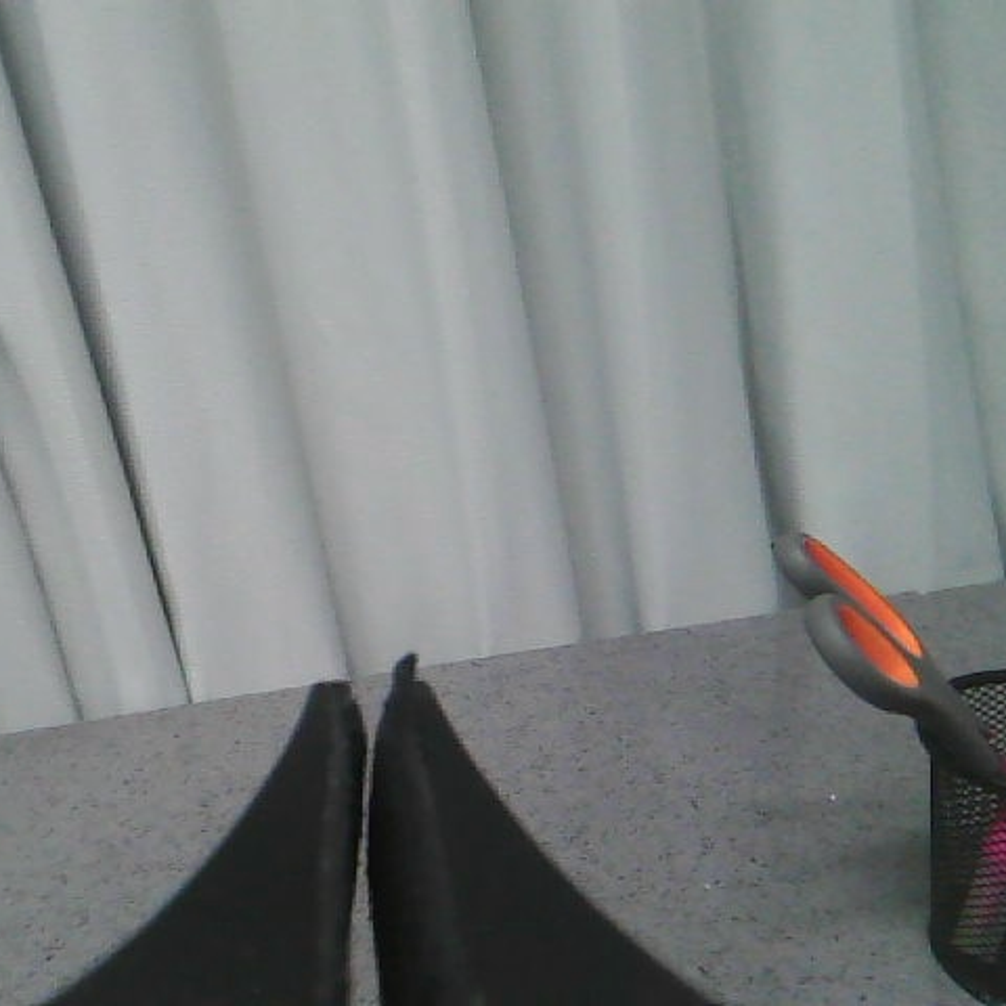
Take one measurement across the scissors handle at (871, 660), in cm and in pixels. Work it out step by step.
Real span ≈ 8.1 cm
Edge pixels: (805, 614), (990, 744)
Apparent span = √((990 - 805)² + (744 - 614)²) = 226 px
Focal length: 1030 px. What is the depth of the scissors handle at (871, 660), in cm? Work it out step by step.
Distance from the camera = focal length × real span / apparent span = 1030 × 8.1 / 226 = 36.9 cm
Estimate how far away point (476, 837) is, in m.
0.080
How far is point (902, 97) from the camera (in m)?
0.597
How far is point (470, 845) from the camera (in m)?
0.079
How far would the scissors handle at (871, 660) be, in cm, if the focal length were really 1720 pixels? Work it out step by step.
Distance from the camera = focal length × real span / apparent span = 1720 × 8.1 / 226 = 61.6 cm
